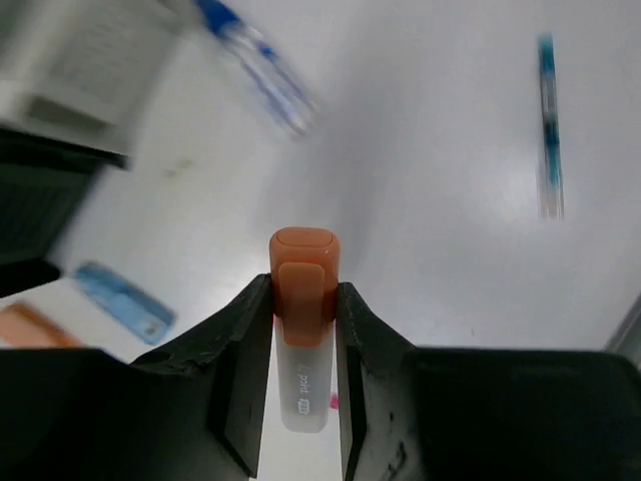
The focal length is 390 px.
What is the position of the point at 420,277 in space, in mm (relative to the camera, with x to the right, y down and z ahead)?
(84, 28, 333)

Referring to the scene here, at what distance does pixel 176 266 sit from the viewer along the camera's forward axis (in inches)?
12.65

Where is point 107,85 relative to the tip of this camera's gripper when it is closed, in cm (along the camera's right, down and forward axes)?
(-11.4, -10.6, 7.1)

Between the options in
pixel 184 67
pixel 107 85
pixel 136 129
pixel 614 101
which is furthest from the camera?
pixel 614 101

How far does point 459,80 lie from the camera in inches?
12.80

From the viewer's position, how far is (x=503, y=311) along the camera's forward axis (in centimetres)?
33.9

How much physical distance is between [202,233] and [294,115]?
122 millimetres

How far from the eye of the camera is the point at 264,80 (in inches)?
12.46

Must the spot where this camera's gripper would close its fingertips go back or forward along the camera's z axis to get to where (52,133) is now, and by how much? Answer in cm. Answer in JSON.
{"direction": "forward", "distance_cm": 4.8}

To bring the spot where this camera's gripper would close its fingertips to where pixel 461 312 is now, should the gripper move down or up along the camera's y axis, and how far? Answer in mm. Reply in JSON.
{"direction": "down", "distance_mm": 42}

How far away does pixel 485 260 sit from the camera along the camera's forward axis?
1.100 feet

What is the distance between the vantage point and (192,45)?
12.20 inches

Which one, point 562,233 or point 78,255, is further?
point 562,233

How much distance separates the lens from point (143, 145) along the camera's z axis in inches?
12.28

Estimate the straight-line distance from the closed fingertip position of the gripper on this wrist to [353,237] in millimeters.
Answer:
183

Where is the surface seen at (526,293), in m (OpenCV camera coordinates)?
(0.179, 0.042, 0.339)

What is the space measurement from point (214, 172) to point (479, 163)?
8.66 inches

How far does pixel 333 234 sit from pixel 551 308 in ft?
0.95

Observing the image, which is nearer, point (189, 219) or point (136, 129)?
point (136, 129)

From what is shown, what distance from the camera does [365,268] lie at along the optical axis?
33.0 centimetres

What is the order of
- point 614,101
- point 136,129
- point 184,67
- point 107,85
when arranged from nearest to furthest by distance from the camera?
point 107,85 < point 136,129 < point 184,67 < point 614,101

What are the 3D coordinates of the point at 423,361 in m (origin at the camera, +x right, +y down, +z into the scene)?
(0.009, 0.010, 0.035)

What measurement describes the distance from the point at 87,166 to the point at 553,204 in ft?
1.18

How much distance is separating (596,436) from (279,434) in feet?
1.13

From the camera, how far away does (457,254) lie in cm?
33.4

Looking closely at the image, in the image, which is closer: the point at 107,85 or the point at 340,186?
the point at 107,85

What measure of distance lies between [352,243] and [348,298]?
0.21m
